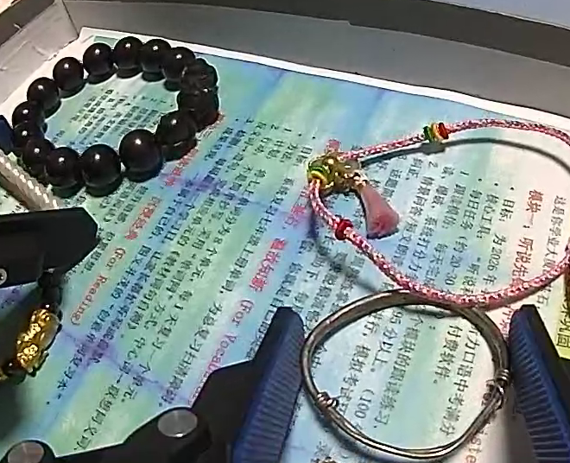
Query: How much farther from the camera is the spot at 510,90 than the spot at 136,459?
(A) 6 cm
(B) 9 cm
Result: (B)
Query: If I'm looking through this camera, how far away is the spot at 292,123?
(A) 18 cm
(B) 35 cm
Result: (A)
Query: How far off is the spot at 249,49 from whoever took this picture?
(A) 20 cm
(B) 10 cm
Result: (A)
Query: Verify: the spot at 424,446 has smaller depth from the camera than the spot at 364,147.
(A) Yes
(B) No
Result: (A)
